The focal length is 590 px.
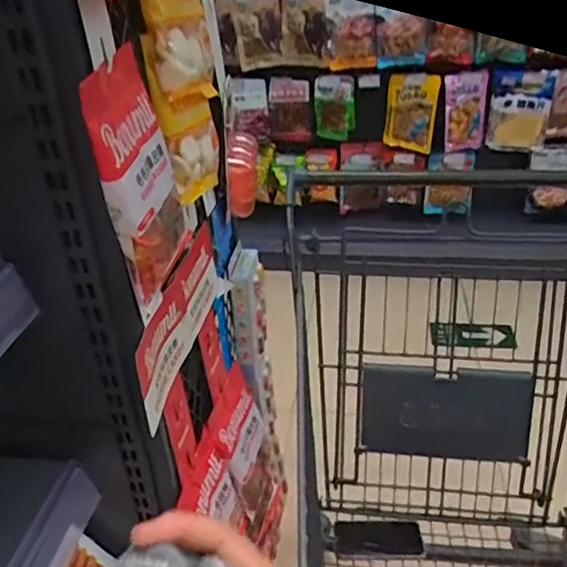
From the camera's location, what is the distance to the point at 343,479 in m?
1.016

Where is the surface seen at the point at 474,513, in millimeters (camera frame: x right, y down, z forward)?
(323, 388, 1002)

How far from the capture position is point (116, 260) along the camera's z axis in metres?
0.491

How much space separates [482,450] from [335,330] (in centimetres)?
31.2

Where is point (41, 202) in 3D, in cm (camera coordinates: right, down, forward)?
(-18.7, -6.3, 45.8)

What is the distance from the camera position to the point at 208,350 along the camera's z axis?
74.9 cm

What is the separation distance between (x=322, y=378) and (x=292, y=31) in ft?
4.850

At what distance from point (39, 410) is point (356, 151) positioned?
6.577 ft

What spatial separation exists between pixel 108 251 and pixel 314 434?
0.623 metres

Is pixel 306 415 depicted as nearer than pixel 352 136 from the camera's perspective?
Yes

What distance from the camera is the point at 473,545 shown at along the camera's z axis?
1001 mm

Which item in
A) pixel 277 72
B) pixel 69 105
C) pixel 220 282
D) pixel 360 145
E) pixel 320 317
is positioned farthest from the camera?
pixel 360 145

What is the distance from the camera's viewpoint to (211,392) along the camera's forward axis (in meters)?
0.765

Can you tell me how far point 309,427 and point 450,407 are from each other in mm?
235

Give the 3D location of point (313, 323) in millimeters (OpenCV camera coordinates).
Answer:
(48, 65, 951)

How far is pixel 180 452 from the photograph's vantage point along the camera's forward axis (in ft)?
2.152

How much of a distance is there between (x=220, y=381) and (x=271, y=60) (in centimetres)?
164.4

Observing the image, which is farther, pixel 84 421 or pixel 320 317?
pixel 320 317

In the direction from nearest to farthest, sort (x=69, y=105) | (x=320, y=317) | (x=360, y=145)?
(x=69, y=105) < (x=320, y=317) < (x=360, y=145)

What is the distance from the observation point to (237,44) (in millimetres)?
2082

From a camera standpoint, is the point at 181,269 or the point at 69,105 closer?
the point at 69,105

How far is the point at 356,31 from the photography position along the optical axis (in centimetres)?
194.9

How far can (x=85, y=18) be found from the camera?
0.408 m
